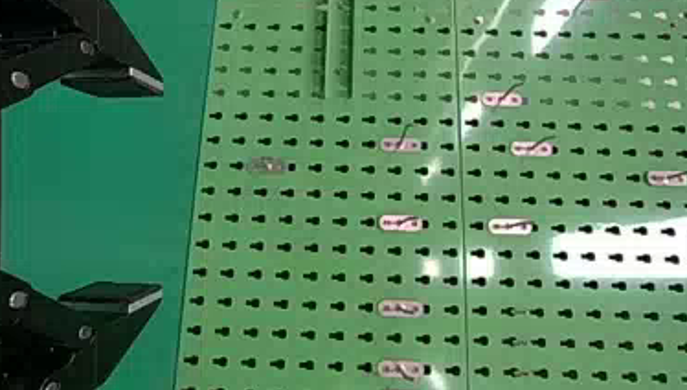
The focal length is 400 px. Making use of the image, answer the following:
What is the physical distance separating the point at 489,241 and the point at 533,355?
0.664 ft

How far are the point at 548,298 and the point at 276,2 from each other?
0.777 meters

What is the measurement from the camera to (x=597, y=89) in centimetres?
79.0

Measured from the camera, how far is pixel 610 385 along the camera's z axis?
0.680 meters

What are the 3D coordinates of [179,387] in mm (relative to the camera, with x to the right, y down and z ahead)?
(-280, 326, 666)

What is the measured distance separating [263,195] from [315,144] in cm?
14.0

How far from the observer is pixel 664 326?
698 millimetres

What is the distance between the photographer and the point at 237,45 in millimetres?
799

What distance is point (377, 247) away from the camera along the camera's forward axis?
71.8 cm

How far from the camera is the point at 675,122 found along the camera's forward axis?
2.548 ft

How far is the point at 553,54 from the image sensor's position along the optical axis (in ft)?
2.640

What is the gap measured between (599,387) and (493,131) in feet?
1.560

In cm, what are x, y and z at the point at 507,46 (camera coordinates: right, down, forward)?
(33.3, -30.1, 80.7)

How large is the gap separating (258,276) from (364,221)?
0.717 ft

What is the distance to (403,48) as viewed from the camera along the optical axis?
31.52 inches

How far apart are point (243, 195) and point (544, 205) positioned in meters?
0.557

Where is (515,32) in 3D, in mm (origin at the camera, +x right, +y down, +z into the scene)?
(353, -335, 817)

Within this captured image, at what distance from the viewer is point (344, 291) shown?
27.57 inches
